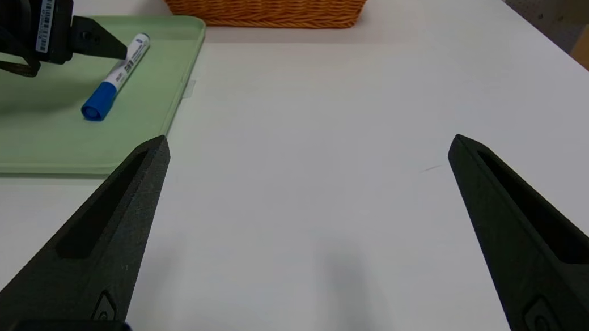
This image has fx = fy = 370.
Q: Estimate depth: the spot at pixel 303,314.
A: About 19.0 cm.
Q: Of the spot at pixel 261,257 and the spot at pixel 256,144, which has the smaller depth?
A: The spot at pixel 261,257.
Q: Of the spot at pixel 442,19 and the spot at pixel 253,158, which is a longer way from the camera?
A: The spot at pixel 442,19.
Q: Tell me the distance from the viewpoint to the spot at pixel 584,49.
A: About 80.4 cm.
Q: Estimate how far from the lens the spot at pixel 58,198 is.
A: About 23.8 cm.
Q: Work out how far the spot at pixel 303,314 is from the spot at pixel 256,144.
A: About 13.9 cm.
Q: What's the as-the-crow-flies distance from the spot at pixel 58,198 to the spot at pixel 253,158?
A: About 13.5 cm.
